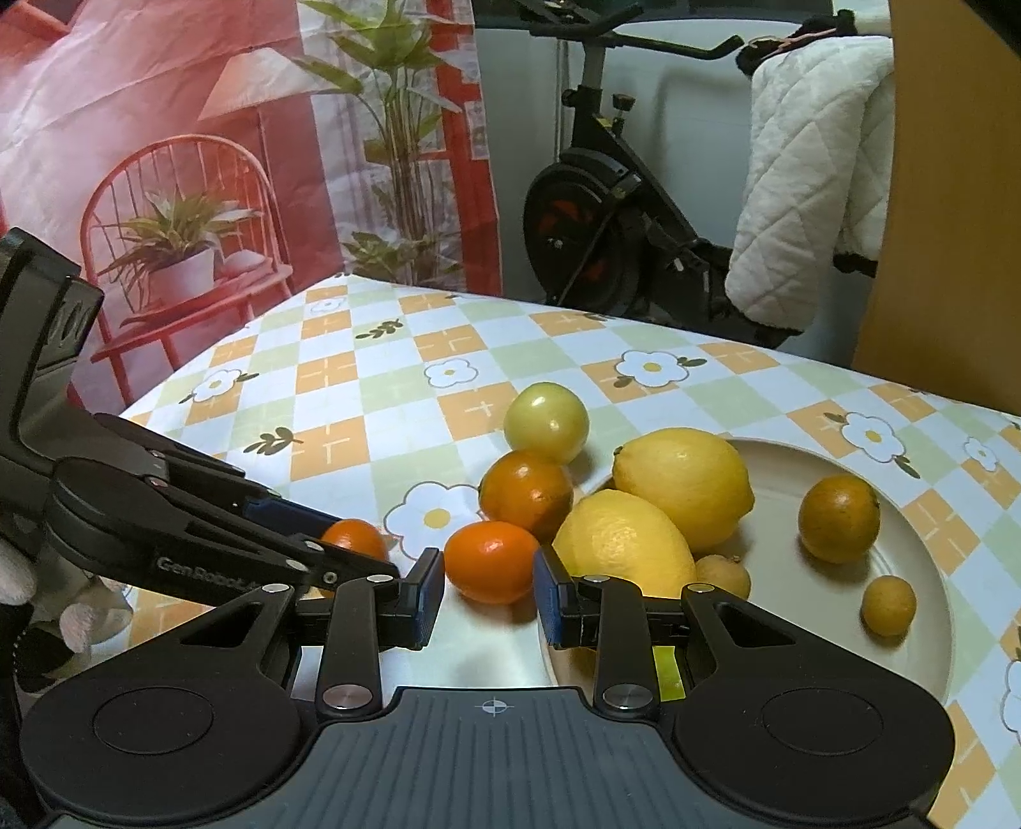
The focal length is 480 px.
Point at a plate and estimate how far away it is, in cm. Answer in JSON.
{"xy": [813, 594], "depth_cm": 17.4}
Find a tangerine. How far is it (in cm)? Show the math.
Location: (487, 559)
Edge pixels: (480, 602), (497, 521)
Span in the image = √((497 − 480)² + (602 − 521)²) = 83 px
True span ≈ 3.5 cm
Distance from the camera = focal length × true span / span in the image = 480 × 3.5 / 83 = 20.2 cm
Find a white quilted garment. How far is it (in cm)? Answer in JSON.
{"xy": [817, 188], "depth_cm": 45.8}
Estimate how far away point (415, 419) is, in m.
0.322
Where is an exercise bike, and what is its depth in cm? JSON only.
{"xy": [611, 245], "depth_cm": 108.4}
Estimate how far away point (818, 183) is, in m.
0.452
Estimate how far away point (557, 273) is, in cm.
129.8
